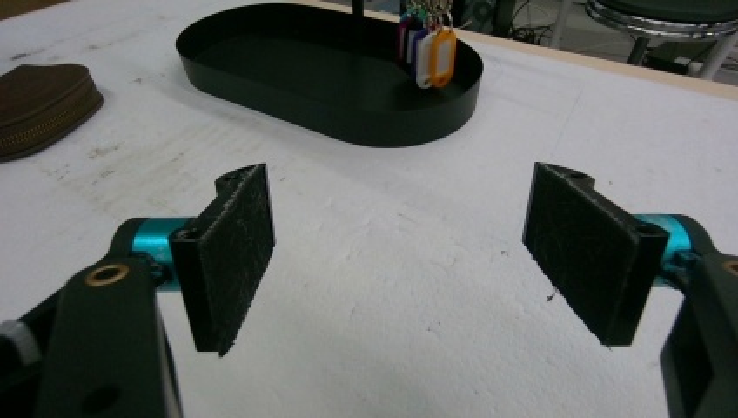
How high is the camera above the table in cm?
~17cm.
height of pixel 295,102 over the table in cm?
~2cm.
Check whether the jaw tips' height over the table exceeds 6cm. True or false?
True.
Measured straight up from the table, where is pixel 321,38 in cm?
~0cm.
